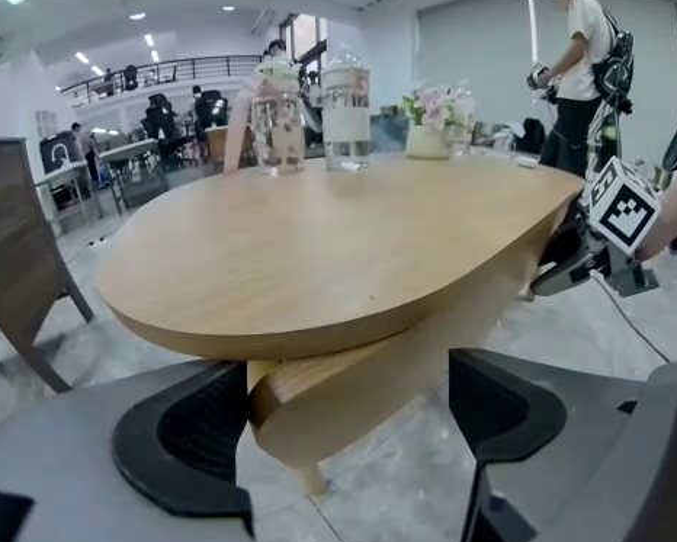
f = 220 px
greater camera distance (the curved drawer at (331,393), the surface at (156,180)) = surface at (156,180)
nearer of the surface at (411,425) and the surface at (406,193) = surface at (406,193)
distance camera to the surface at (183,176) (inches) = 101.3
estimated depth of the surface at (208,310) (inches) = 3.1
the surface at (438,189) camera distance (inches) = 8.2
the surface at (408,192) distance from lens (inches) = 7.9
